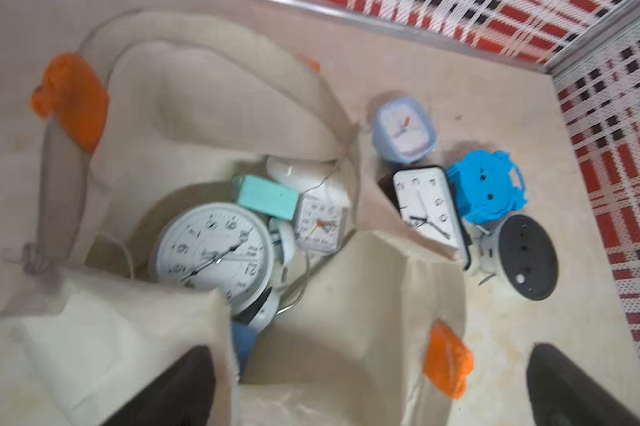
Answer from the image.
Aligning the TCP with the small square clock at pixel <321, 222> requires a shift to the left.
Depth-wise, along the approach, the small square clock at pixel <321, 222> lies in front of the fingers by twenty-five centimetres.
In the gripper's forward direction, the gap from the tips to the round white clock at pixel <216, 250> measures nineteen centimetres.
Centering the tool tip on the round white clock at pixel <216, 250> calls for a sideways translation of fifteen centimetres left.
